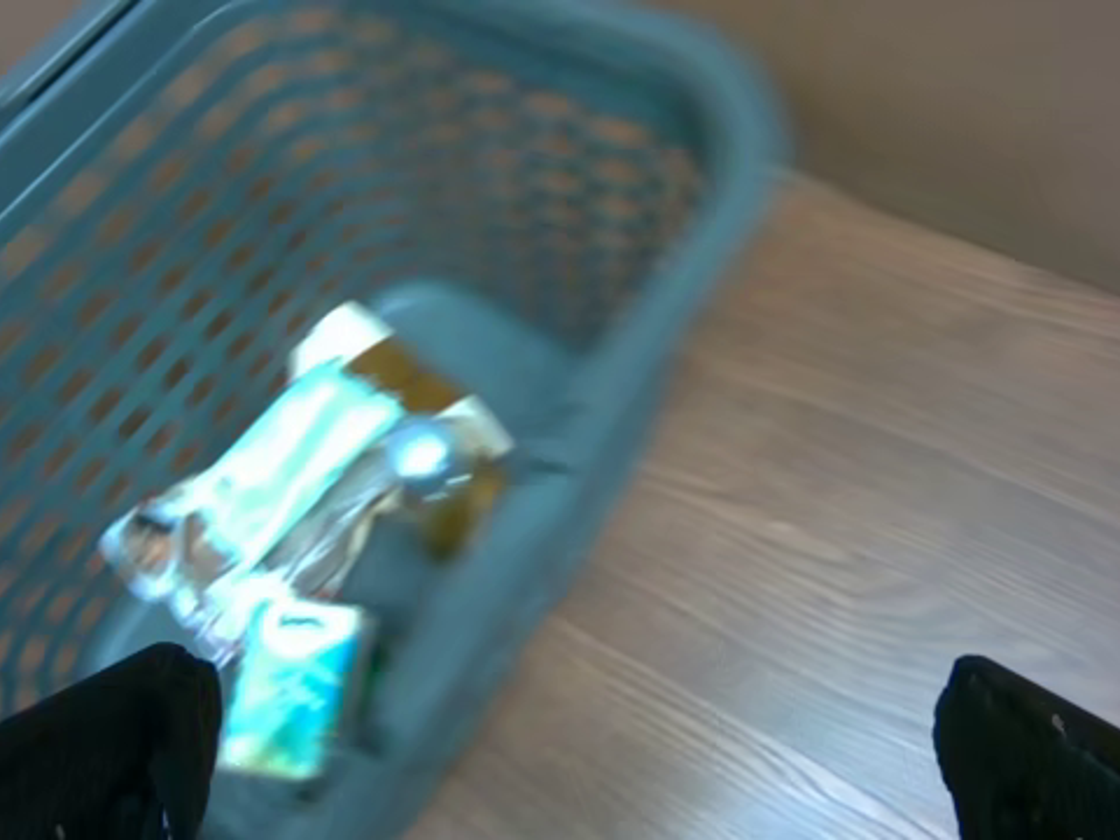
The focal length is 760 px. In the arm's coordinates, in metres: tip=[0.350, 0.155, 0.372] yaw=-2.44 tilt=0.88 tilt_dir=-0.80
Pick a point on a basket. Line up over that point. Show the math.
Basket: pixel (477, 164)
Where the gripper would land: (617, 747)
Gap right in the image: about -0.068 m
Gap up in the image: about 0.282 m
Image right, in the arm's axes = (cos(yaw), sin(yaw)) = (cos(-2.44), sin(-2.44)) = (-0.764, -0.645)
Image up, in the arm's axes = (-sin(yaw), cos(yaw)) = (0.645, -0.764)
Move = gap right * image right + gap up * image up = -0.068 * (-0.764, -0.645) + 0.282 * (0.645, -0.764) = (0.234, -0.172) m
New position = tip + move = (0.350, 0.155) + (0.234, -0.172) = (0.584, -0.017) m
Distance to move = sqrt(0.234^2 + (-0.172)^2) = 0.290 m
Already lined up (within 0.02 m)? 0.290 >= 0.02, so no
